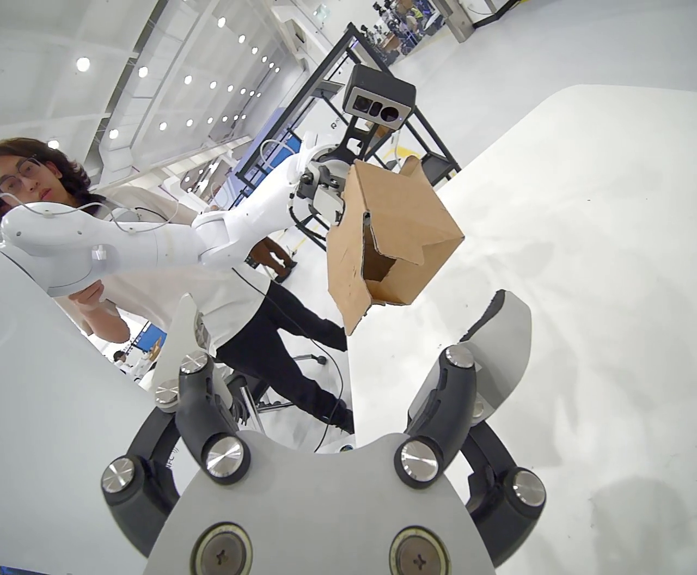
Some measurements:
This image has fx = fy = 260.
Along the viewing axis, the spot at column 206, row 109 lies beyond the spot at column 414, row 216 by 476 centimeters.
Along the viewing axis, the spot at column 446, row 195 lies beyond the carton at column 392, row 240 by 37 centimeters.
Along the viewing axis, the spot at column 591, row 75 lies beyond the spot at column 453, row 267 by 93 centimeters.
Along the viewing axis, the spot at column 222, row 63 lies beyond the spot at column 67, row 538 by 443 centimeters.
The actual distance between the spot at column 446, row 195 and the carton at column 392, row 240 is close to 45 centimeters.
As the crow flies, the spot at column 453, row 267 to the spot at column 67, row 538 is 54 centimeters.
